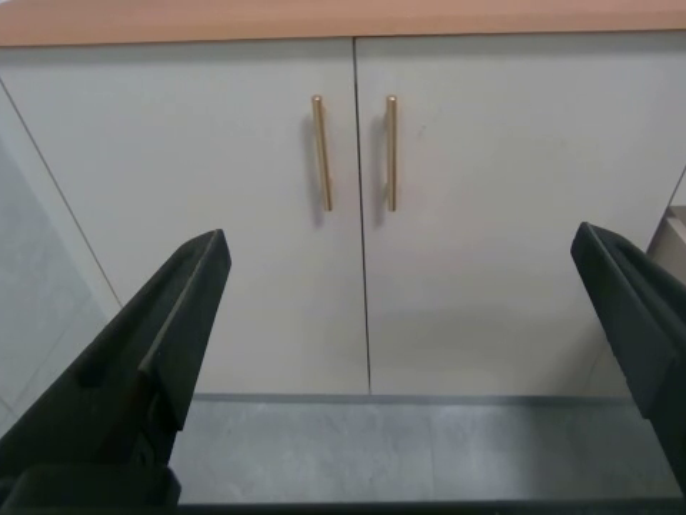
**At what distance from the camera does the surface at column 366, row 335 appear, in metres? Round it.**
0.77 metres.

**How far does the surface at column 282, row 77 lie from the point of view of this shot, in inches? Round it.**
20 inches.

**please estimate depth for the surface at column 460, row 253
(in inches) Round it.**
25 inches.

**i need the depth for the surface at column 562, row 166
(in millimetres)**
547 millimetres.

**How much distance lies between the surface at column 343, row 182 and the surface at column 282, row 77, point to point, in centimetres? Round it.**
14 centimetres.

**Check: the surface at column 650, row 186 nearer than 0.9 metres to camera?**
Yes.

